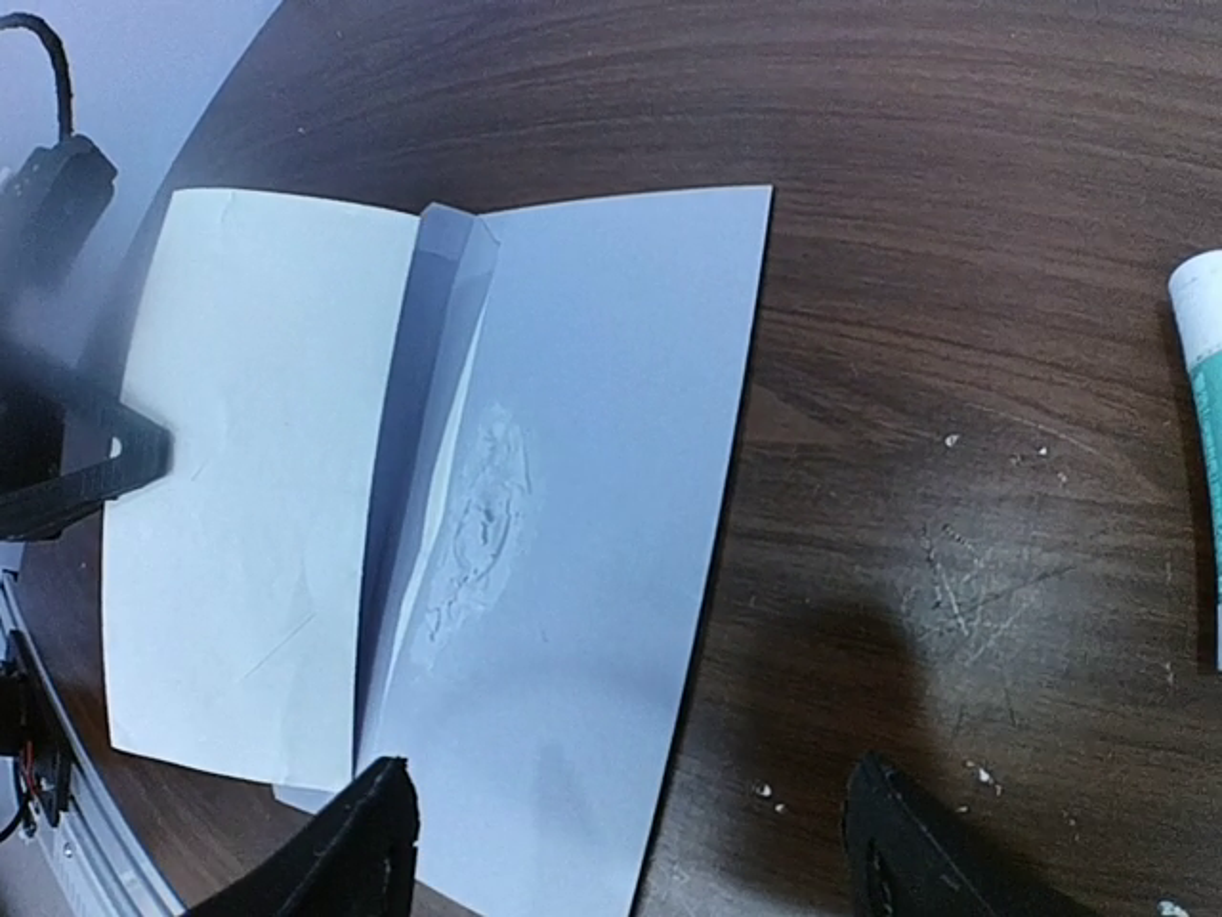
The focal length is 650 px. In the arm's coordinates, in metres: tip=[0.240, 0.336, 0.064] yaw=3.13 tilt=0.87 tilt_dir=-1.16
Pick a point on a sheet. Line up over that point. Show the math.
Sheet: at (273, 295)
Where the gripper would land: (732, 762)
Gap right in the picture ≈ -0.110 m
Gap up in the picture ≈ 0.127 m
Picture right, in the arm's axes = (cos(yaw), sin(yaw)) = (cos(3.13), sin(3.13)) = (-1.000, 0.012)
Picture up, in the arm's axes = (-sin(yaw), cos(yaw)) = (-0.012, -1.000)
Move = gap right × picture right + gap up × picture up = -0.110 × (-1.000, 0.012) + 0.127 × (-0.012, -1.000) = (0.108, -0.128) m
New position = tip + move = (0.240, 0.336) + (0.108, -0.128) = (0.348, 0.208) m
Length of the move = √(0.108² + (-0.128)²) = 0.167 m
Lined up before moving (within 0.02 m)? 0.167 ≥ 0.02, so no
